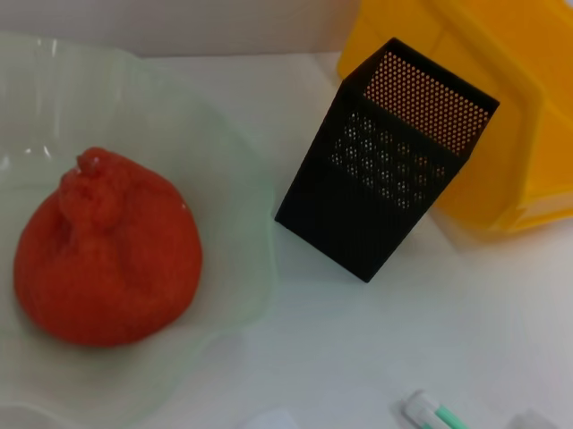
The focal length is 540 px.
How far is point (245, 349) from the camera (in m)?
0.297
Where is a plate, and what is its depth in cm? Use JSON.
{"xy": [243, 224], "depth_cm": 29.6}
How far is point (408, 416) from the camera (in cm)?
29.5
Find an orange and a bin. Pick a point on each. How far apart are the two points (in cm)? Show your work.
Orange: pixel (103, 259), depth ≈ 22.7 cm
Bin: pixel (528, 107), depth ≈ 31.9 cm
Gap across the image ≈ 23.2 cm
Depth gap = 31.9 - 22.7 = 9.2 cm
Total distance = √(gap across the image² + depth gap²) = √(23.2² + 9.2²) = 25.0 cm
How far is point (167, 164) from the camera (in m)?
0.330
